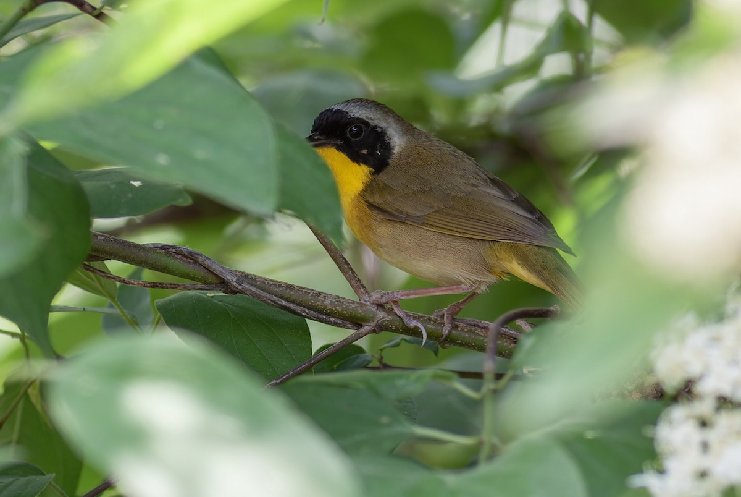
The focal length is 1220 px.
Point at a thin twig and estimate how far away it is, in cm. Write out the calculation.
Pixel: (492, 369)
Edge pixels: (478, 463), (520, 308)
Apparent size = √((520 − 478)² + (463 − 308)²) = 161 px
True size ≈ 5.2 cm
Depth = focal length × true size / apparent size = 1220 × 5.2 / 161 = 39.4 cm
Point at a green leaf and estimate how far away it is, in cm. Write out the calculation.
Pixel: (184, 136)
Edge pixels: (29, 127), (275, 152)
Apparent size = √((275 − 29)² + (152 − 127)²) = 247 px
True size ≈ 7.3 cm
Depth = focal length × true size / apparent size = 1220 × 7.3 / 247 = 36.1 cm
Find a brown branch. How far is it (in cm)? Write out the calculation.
Pixel: (284, 292)
Edge pixels: (94, 244), (512, 345)
Apparent size = √((512 − 94)² + (345 − 244)²) = 430 px
True size ≈ 18.0 cm
Depth = focal length × true size / apparent size = 1220 × 18.0 / 430 = 51.1 cm
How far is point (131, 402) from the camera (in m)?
0.34
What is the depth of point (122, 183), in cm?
50.9
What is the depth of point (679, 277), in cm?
33.6
